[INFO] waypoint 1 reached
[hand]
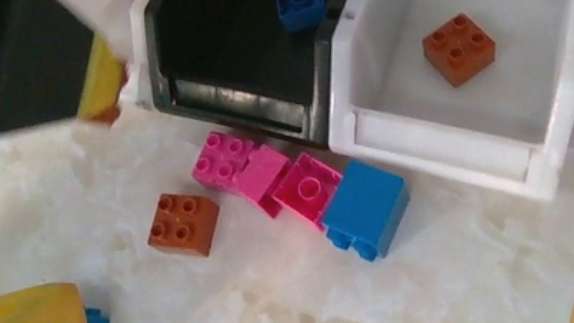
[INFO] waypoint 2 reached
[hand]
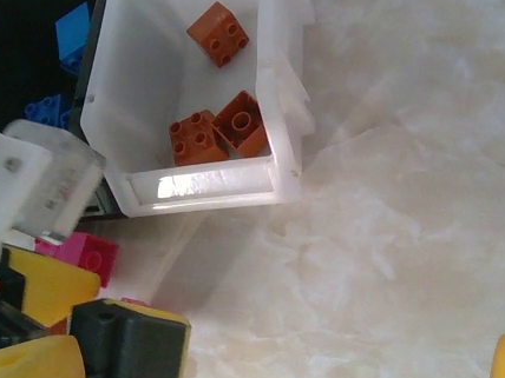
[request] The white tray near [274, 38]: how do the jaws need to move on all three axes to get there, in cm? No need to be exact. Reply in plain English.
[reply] Measured from the fingertips in the gripper frame, the white tray near [274, 38] lies 1 centimetre to the left, 4 centimetres up and 18 centimetres forward.
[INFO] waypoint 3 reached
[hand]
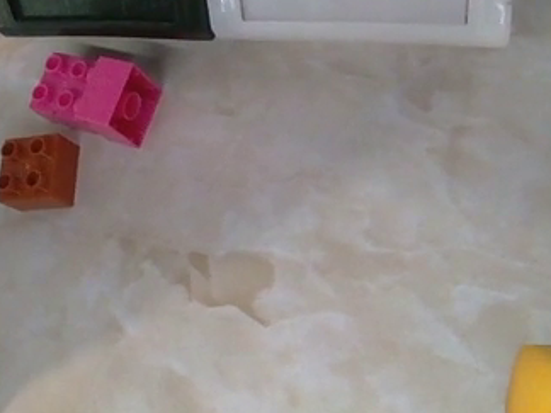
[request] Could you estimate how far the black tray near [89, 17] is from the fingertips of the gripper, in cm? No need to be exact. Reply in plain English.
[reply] The separation between the fingertips and the black tray near [89, 17] measures 25 centimetres.
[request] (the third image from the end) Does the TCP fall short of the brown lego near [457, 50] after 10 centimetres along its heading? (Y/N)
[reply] Y
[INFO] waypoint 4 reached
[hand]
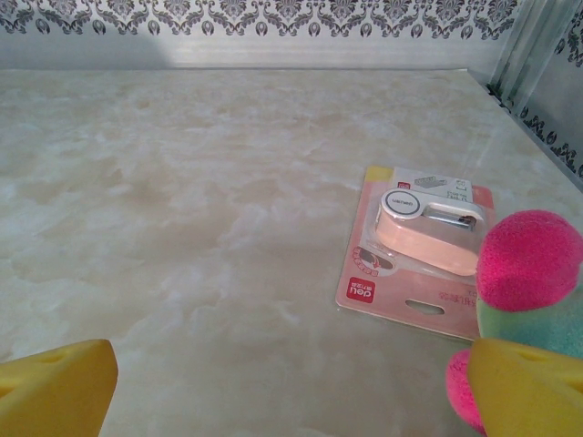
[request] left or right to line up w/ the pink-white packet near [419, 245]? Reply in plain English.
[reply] With respect to the fingers, the pink-white packet near [419, 245] is located on the right.
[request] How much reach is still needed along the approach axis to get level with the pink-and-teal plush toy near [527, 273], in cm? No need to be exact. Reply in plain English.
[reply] To be level with the pink-and-teal plush toy near [527, 273], the gripper must still advance 5 centimetres.
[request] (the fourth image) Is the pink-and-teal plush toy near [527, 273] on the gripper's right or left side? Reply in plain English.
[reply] The side of the gripper that the pink-and-teal plush toy near [527, 273] is on is the right.
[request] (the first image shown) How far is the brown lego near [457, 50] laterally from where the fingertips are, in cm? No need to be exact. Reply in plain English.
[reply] To line the gripper up with the brown lego near [457, 50], it needs to move 8 centimetres to the right.
